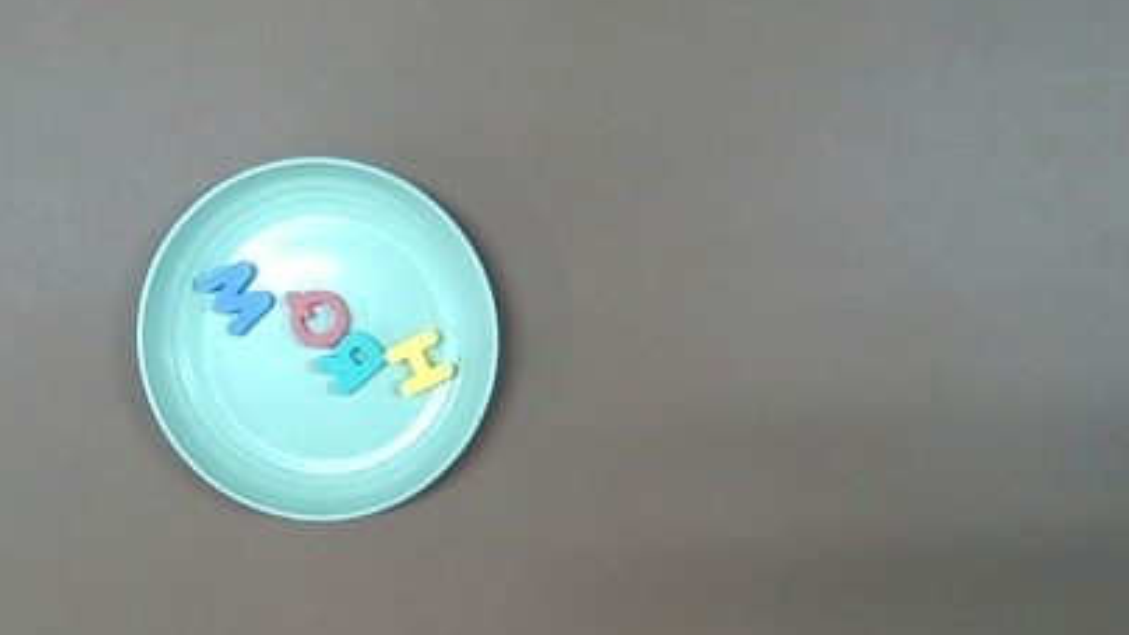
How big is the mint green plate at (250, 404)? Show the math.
Actual size ≈ 19.9 cm
Edges: (317, 160), (317, 518)
Size in pixels = 518 - 160 = 358 px
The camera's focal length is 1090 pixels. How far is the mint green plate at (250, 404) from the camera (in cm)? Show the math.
Distance = focal length × actual size / size in pixels = 1090 × 19.9 / 358 = 60.6 cm
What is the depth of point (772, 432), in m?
0.624
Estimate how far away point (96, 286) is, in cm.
61.9
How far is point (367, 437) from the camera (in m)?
0.622
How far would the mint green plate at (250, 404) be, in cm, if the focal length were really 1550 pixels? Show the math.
Distance = focal length × actual size / size in pixels = 1550 × 19.9 / 358 = 86.2 cm
